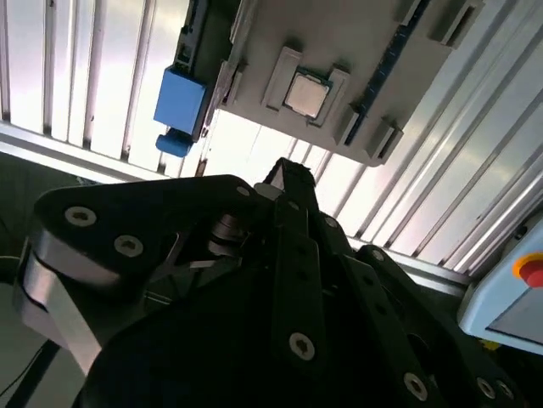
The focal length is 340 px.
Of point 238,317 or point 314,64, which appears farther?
point 314,64

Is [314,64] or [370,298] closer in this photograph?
[370,298]

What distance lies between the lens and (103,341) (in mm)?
63

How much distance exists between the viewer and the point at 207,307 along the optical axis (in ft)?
0.234

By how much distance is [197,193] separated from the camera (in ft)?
0.332

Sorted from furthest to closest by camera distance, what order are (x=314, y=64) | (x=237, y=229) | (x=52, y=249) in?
(x=314, y=64) > (x=237, y=229) > (x=52, y=249)

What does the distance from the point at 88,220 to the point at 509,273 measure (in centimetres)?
44.4

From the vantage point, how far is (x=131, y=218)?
80mm

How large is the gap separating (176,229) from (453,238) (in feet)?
1.307

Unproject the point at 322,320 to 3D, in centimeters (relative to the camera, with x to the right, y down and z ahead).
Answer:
(1.2, 2.6, 7.3)

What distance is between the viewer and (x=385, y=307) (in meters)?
0.086

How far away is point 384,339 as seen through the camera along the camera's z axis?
7.5 centimetres

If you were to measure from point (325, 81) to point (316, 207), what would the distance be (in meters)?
0.197

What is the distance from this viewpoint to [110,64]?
0.309 metres

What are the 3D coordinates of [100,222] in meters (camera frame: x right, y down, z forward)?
(-0.038, 0.004, 0.075)

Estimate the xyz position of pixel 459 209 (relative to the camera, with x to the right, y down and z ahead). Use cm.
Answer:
(21.7, 0.8, 38.2)

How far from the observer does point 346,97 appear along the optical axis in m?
0.310

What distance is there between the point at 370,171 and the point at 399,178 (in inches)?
1.32

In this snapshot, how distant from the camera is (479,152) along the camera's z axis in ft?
1.131

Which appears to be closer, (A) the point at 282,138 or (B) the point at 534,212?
(A) the point at 282,138

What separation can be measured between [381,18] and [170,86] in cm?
20.4

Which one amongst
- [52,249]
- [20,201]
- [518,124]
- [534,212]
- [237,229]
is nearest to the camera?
[52,249]

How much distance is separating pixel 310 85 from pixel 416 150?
0.135 metres
